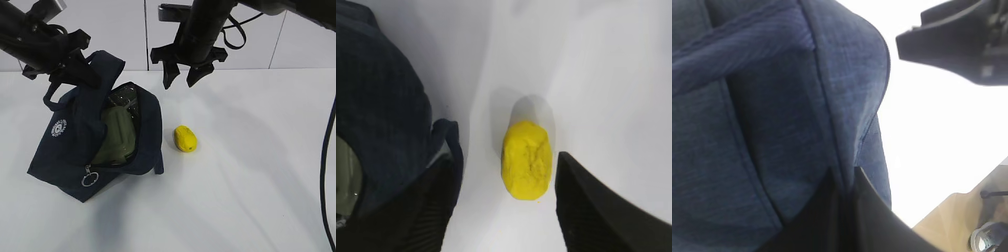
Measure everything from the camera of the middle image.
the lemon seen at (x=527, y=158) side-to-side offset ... 23 mm to the right.
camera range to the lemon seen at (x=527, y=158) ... 223 mm.
